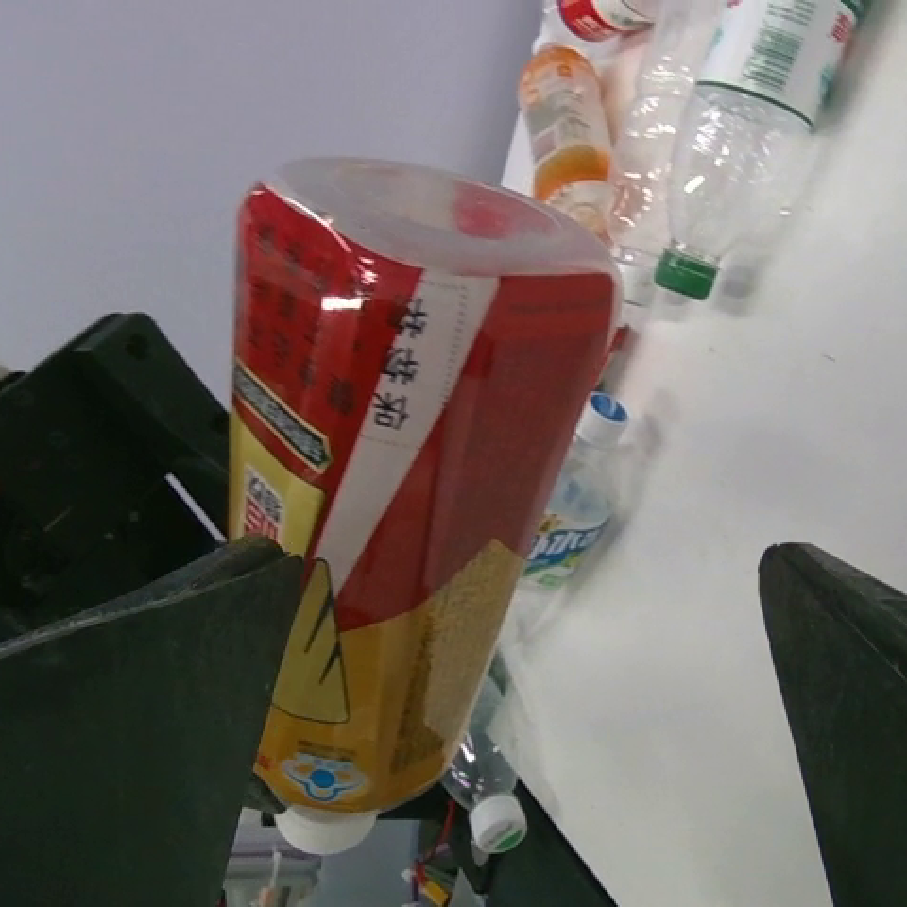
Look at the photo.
Question: With the camera's rightward direction counted as positive, is the sideways correction the gripper needs to line up with the white cap located at (320, 832) negative or positive?
1) positive 2) negative
Answer: 2)

Question: To get the green cap located at (688, 274) closer to the gripper, should someone slide it left or right in the camera image?
1) left 2) right
Answer: 1)

Question: An arrow drawn on the photo from the green cap located at (688, 274) to the white cap located at (320, 832) points which way horizontally, left or right?
1) left 2) right
Answer: 1)

